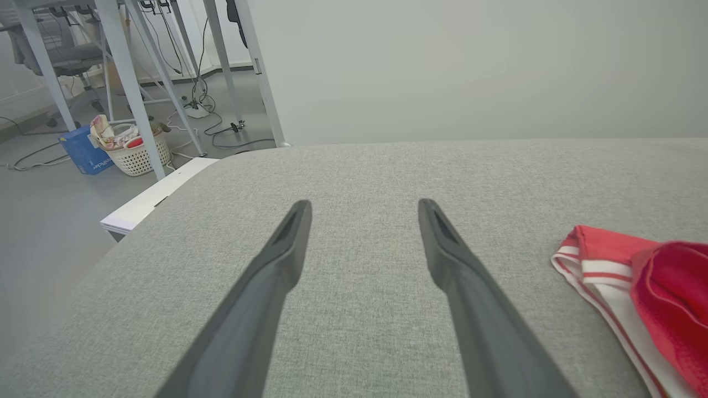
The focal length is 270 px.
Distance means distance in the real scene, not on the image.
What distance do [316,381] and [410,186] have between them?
0.206 m

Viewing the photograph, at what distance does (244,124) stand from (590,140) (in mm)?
1584

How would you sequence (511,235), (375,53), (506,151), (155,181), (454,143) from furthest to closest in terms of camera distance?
(155,181) > (375,53) > (454,143) > (506,151) > (511,235)

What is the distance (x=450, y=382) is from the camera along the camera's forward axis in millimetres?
154

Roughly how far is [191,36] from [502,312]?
296.5 cm

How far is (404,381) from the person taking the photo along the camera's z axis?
0.516 feet

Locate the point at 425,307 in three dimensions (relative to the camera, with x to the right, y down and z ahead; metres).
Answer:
(0.051, 0.084, 0.189)

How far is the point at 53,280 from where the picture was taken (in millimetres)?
766

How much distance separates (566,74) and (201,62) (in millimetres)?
2735

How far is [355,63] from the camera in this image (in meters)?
0.572

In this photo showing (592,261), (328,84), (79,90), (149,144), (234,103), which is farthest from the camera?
(79,90)

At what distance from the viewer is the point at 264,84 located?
64.5 centimetres

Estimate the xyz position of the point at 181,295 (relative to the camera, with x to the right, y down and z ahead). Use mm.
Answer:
(-147, 91, 225)

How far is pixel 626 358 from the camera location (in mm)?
149

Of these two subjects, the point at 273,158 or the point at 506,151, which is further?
the point at 273,158

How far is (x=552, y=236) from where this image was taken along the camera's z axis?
8.80 inches

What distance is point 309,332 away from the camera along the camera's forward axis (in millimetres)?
186

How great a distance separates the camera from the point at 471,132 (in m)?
0.614

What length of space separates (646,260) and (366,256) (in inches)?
7.45

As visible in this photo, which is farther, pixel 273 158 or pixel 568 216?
pixel 273 158

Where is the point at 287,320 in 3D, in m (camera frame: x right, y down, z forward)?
(-0.048, 0.096, 0.195)

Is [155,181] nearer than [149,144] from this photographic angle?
No

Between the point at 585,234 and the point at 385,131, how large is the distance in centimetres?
50.1
